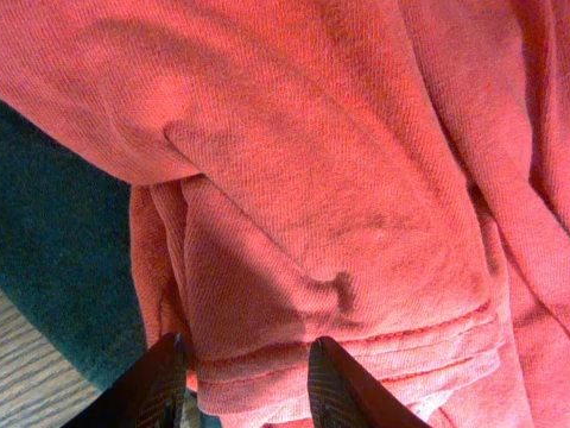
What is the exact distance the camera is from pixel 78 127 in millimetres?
82

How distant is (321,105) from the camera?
8.7 centimetres

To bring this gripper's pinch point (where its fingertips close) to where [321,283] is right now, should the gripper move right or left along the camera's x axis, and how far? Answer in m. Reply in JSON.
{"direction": "right", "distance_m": 0.018}

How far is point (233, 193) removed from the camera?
0.278ft

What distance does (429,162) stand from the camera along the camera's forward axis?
0.098 metres

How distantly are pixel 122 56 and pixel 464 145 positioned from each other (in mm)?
94

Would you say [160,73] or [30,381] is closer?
[160,73]

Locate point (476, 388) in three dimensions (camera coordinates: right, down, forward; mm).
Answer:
(65, 60, 139)

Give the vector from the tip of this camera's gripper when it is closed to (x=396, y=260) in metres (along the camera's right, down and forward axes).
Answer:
(0.036, -0.023, 0.001)

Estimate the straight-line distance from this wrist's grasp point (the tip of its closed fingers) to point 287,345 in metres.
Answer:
0.011

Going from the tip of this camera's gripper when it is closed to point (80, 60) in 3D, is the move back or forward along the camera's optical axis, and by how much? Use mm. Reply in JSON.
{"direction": "back", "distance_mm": 19}

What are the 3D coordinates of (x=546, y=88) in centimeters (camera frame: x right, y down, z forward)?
(7.6, -3.6, 11.9)

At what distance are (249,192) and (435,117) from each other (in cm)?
5.3

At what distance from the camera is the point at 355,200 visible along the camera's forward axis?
0.295ft

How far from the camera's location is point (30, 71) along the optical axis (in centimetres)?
7.7

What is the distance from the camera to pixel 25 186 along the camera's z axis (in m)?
0.097

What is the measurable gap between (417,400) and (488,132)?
80 mm

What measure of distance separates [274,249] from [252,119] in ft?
0.098

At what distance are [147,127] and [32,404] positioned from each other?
10.0cm

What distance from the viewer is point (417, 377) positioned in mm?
112

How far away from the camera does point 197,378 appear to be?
0.092 metres

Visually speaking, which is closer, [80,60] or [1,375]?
[80,60]

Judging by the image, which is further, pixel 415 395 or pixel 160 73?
pixel 415 395

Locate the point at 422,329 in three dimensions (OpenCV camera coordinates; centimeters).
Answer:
(3.6, 3.1, 10.6)

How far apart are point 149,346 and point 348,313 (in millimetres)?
52
